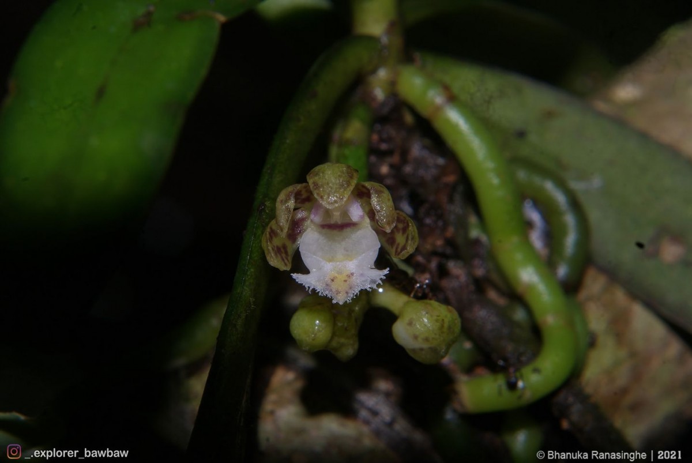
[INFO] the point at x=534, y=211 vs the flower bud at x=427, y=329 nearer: The flower bud at x=427, y=329.
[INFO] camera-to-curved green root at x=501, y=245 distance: 6.3 cm.
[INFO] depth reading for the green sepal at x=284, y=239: 4.8 cm.
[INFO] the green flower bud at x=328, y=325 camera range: 4.7 cm.
